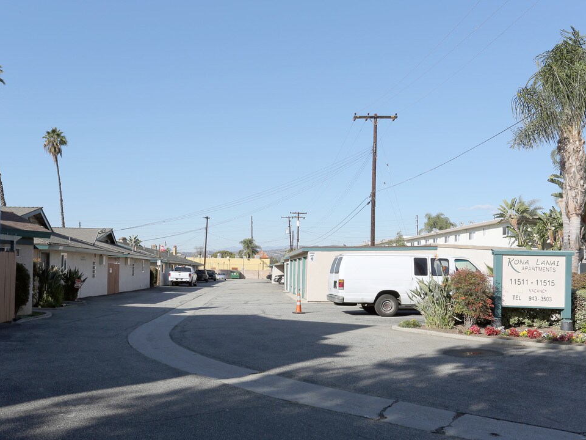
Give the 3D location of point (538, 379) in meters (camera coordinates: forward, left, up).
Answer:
(9.11, -3.86, -2.51)

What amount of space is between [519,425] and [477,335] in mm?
7120

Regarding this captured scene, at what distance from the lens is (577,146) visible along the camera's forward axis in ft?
62.8

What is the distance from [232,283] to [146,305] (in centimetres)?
4285

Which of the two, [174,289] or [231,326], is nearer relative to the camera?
[231,326]

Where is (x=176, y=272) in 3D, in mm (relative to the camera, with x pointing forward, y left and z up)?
(52027, 10503, -4715)

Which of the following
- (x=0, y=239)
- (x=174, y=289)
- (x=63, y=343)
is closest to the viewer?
(x=63, y=343)

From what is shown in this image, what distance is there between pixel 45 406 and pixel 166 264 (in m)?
58.3

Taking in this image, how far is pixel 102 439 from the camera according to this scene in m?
5.92

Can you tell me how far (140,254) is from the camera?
4106 cm

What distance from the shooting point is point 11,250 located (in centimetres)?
1585

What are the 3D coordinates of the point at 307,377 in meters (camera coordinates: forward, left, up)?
(9.22, -0.23, -2.51)

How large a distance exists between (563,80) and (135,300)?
21.6 metres

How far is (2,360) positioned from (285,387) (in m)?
5.22

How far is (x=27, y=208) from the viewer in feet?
83.5

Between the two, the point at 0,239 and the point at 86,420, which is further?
the point at 0,239

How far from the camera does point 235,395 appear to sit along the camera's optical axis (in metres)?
7.96

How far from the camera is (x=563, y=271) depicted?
14395 mm

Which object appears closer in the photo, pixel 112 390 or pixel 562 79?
pixel 112 390

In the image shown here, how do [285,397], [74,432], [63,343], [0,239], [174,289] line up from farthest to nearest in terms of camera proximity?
[174,289] > [0,239] > [63,343] > [285,397] > [74,432]

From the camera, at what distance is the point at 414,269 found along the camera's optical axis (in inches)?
784

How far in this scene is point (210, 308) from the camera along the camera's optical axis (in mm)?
24181

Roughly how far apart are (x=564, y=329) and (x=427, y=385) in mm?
7055
